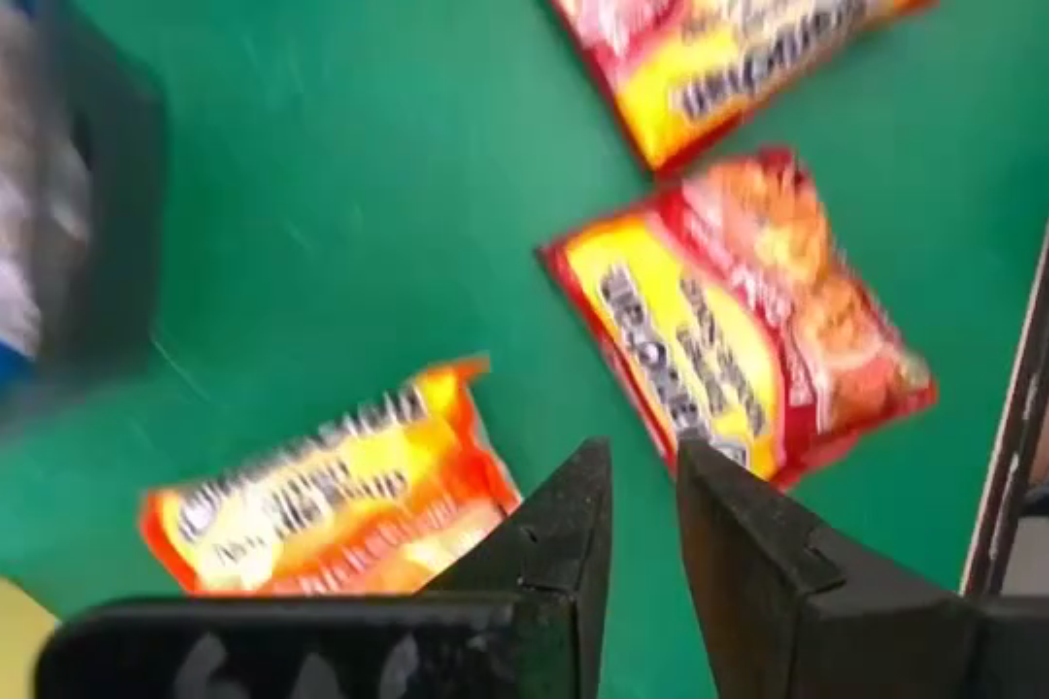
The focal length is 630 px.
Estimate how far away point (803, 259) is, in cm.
23.8
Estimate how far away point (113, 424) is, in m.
0.236
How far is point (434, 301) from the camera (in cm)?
25.2
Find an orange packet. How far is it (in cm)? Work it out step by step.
Pixel: (331, 507)
Opposite edges: (179, 586), (492, 447)
Size in the image = √((492 - 179)² + (586 - 447)²) = 342 px
Real size ≈ 11.6 cm
Distance = focal length · real size / size in the image = 630 · 11.6 / 342 = 21.4 cm
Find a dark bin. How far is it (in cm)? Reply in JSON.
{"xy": [113, 214], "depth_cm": 19.4}
